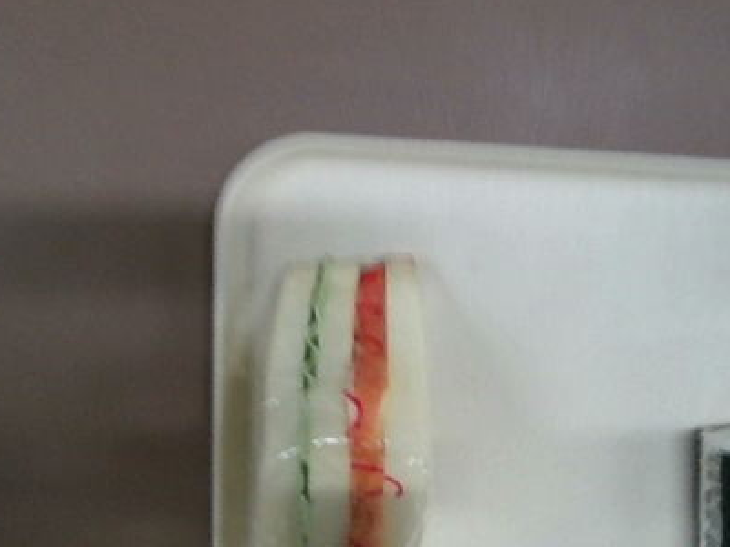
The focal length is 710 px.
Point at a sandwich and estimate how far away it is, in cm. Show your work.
Location: (347, 480)
Edge pixels: (259, 496), (426, 499)
Size in pixels = sqrt((426 - 259)^2 + (499 - 496)^2) = 167 px
True size ≈ 4.5 cm
Distance = focal length * true size / size in pixels = 710 * 4.5 / 167 = 19.1 cm
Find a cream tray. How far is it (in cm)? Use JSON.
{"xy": [621, 261], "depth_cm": 26.9}
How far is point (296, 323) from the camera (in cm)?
20.7
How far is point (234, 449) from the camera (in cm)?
27.3
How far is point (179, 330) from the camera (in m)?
0.267
